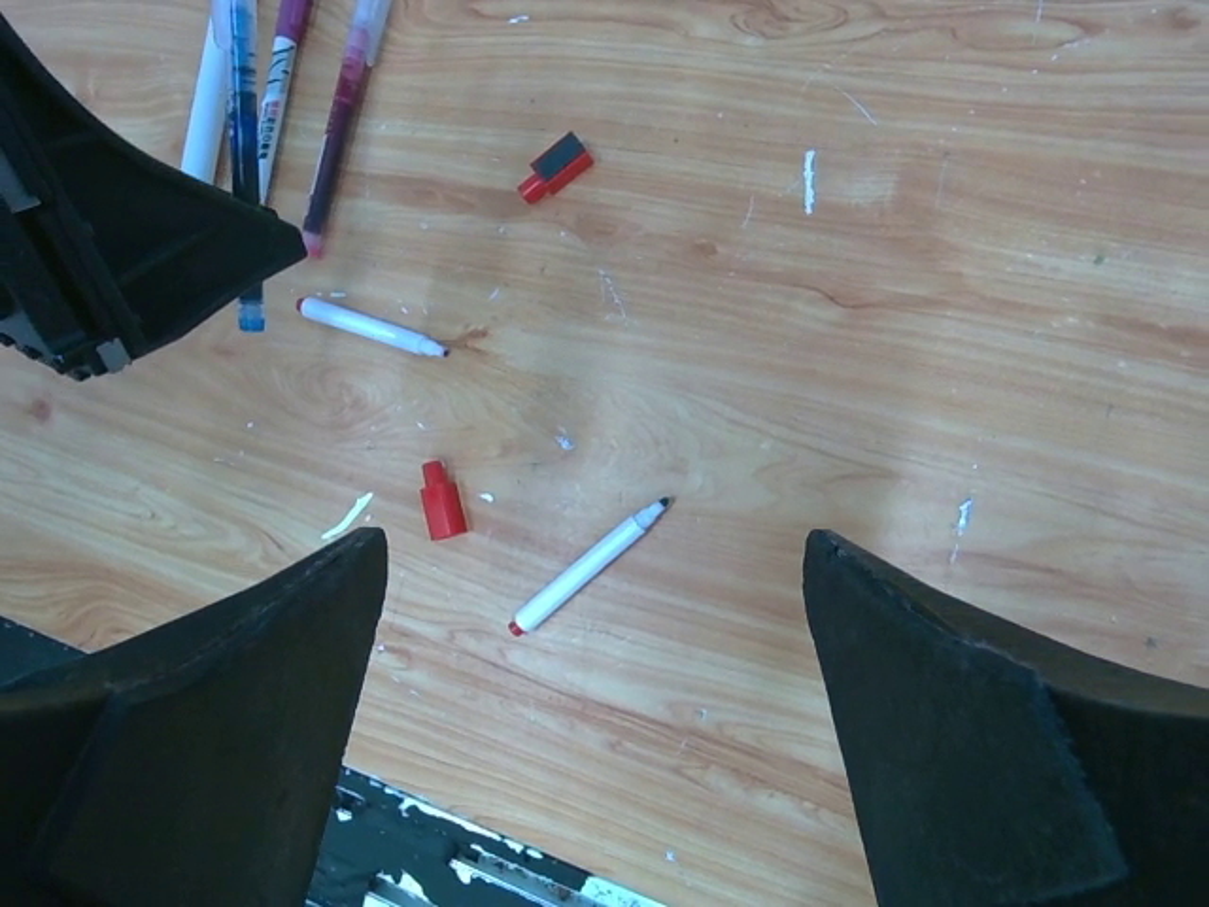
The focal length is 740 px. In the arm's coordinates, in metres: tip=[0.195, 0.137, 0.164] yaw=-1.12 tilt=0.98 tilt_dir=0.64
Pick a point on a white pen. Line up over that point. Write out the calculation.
White pen: at (631, 530)
Where the gripper would land: (687, 530)
Offset right in the picture ≈ -0.021 m
Offset up in the picture ≈ 0.000 m
Picture right, in the arm's axes = (cos(yaw), sin(yaw)) = (cos(-1.12), sin(-1.12)) = (0.436, -0.900)
Picture up, in the arm's axes = (-sin(yaw), cos(yaw)) = (0.900, 0.436)
Move = offset right × picture right + offset up × picture up = -0.021 × (0.436, -0.900) + 0.000 × (0.900, 0.436) = (-0.009, 0.019) m
Goal = tip + move = (0.195, 0.137) + (-0.009, 0.019) = (0.186, 0.156) m
Distance to move = √((-0.009)² + 0.019²) = 0.021 m
Already lined up (within 0.02 m)? 0.021 ≥ 0.02, so no
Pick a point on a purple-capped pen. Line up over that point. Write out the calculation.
Purple-capped pen: at (284, 74)
Where the gripper would land: (687, 530)
Offset right in the picture ≈ -0.197 m
Offset up in the picture ≈ 0.223 m
Picture right, in the arm's axes = (cos(yaw), sin(yaw)) = (cos(-1.12), sin(-1.12)) = (0.436, -0.900)
Picture up, in the arm's axes = (-sin(yaw), cos(yaw)) = (0.900, 0.436)
Move = offset right × picture right + offset up × picture up = -0.197 × (0.436, -0.900) + 0.223 × (0.900, 0.436) = (0.115, 0.275) m
Goal = tip + move = (0.195, 0.137) + (0.115, 0.275) = (0.310, 0.412) m
Distance to move = √(0.115² + 0.275²) = 0.298 m
Already lined up (within 0.02 m)? 0.298 ≥ 0.02, so no
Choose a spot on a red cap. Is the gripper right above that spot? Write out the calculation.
Red cap: at (439, 496)
Where the gripper would land: (687, 530)
Offset right in the picture ≈ -0.106 m
Offset up in the picture ≈ 0.013 m
Picture right, in the arm's axes = (cos(yaw), sin(yaw)) = (cos(-1.12), sin(-1.12)) = (0.436, -0.900)
Picture up, in the arm's axes = (-sin(yaw), cos(yaw)) = (0.900, 0.436)
Move = offset right × picture right + offset up × picture up = -0.106 × (0.436, -0.900) + 0.013 × (0.900, 0.436) = (-0.035, 0.101) m
Goal = tip + move = (0.195, 0.137) + (-0.035, 0.101) = (0.160, 0.238) m
Distance to move = √((-0.035)² + 0.101²) = 0.107 m
Lined up (within 0.02 m)? 0.107 ≥ 0.02, so no
